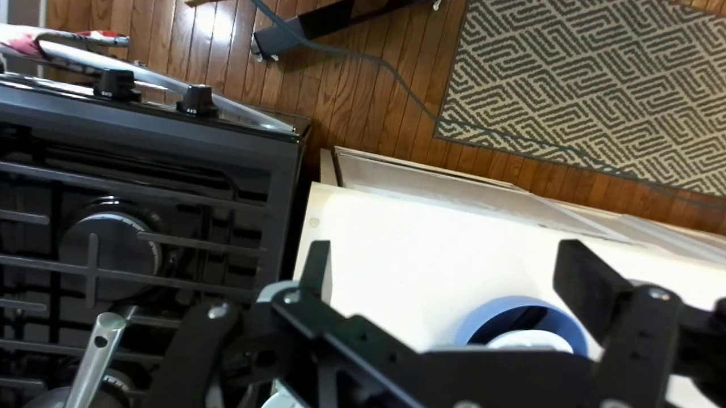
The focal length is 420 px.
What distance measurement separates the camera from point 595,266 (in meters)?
0.13

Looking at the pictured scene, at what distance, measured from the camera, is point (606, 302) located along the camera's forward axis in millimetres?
127

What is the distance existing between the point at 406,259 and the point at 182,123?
301 millimetres

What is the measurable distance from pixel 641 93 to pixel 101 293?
166.5 centimetres

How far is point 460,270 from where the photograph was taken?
532mm

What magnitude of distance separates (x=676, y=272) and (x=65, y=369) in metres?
0.81

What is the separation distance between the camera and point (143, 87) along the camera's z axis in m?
0.60

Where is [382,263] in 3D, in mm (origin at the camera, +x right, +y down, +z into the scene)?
(21, 71, 520)

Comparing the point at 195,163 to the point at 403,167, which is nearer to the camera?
the point at 195,163

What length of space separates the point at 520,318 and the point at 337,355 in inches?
18.31

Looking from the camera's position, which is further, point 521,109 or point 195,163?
point 521,109

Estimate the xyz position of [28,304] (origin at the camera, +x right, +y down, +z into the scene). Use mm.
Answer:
(-391, 113, 483)

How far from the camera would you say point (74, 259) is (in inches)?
18.75

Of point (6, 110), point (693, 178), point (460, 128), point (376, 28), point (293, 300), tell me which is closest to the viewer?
point (293, 300)

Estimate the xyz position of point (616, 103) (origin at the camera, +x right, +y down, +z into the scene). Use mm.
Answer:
(870, -358, 1448)

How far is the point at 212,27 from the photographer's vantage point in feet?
4.18

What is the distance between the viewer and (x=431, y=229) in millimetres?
516

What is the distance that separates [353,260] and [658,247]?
45.5 centimetres

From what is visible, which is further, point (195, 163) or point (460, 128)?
point (460, 128)

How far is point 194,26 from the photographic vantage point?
4.164 ft

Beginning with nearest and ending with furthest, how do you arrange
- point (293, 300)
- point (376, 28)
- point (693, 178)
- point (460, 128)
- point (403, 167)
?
point (293, 300)
point (403, 167)
point (376, 28)
point (460, 128)
point (693, 178)

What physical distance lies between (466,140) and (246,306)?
1106mm

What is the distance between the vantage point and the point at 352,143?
139.9cm
